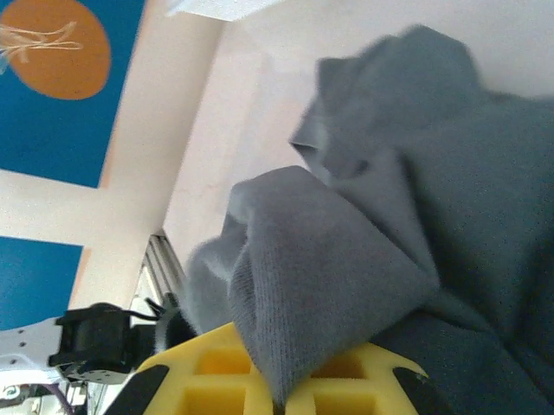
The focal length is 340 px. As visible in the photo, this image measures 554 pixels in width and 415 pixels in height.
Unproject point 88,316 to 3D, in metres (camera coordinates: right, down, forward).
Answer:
(-0.229, 0.134, 0.414)

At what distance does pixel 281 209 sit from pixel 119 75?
0.634m

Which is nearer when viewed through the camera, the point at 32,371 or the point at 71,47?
the point at 32,371

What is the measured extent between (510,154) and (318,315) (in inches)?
3.79

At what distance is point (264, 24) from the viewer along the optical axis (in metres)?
0.462

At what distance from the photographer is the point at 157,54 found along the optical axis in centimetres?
62.6

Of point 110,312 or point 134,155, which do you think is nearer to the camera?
point 110,312

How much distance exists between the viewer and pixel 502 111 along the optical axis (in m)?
0.125

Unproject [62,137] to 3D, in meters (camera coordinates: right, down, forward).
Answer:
(-0.376, -0.125, 0.597)

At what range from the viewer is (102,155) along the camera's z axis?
25.01 inches

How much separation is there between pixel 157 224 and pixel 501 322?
2.281 ft

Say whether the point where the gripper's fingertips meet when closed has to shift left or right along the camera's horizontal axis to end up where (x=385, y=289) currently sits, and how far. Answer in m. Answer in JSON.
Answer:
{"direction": "right", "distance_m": 0.026}

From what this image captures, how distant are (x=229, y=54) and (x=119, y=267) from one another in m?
0.491

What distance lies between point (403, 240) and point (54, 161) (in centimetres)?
66.7

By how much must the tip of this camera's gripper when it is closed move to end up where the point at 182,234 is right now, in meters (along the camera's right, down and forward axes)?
(-0.159, 0.012, 0.480)

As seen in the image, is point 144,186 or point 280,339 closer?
point 280,339

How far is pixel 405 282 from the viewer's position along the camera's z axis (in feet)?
0.285

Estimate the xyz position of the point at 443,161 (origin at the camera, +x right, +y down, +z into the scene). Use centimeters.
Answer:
(6.7, -1.8, 13.4)

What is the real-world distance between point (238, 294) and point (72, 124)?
25.62 inches

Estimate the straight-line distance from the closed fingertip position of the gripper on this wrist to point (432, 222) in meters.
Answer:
0.077

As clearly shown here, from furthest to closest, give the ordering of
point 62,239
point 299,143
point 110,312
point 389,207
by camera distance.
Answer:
point 62,239 > point 110,312 > point 299,143 > point 389,207

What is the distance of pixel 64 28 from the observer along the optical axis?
552 millimetres

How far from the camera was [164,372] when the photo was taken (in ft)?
0.203

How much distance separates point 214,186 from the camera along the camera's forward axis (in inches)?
19.64

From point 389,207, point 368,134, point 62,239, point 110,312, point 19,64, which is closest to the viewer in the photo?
point 389,207

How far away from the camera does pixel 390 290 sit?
84 millimetres

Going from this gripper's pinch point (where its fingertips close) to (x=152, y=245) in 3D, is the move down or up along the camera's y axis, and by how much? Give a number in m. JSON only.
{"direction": "down", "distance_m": 0.045}
